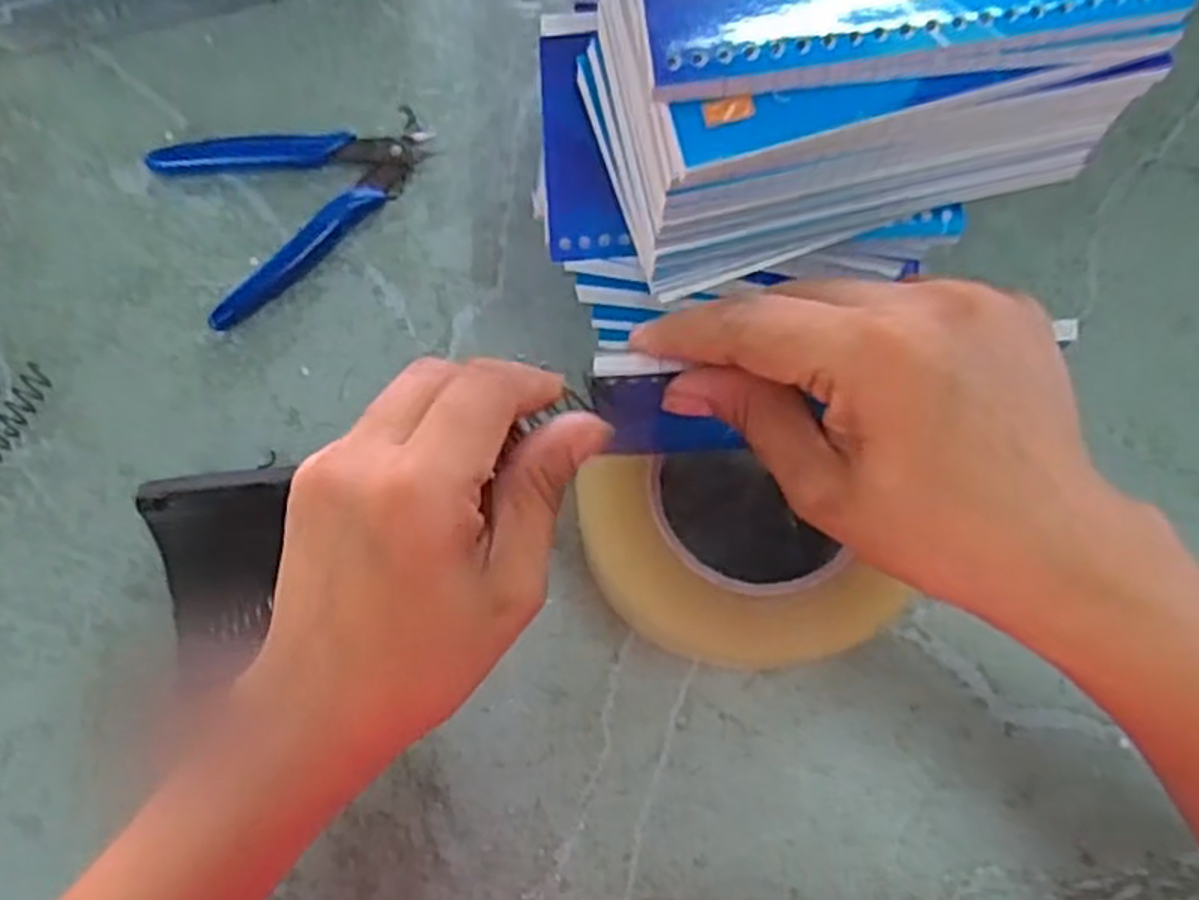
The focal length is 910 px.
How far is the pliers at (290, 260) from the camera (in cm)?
40.2
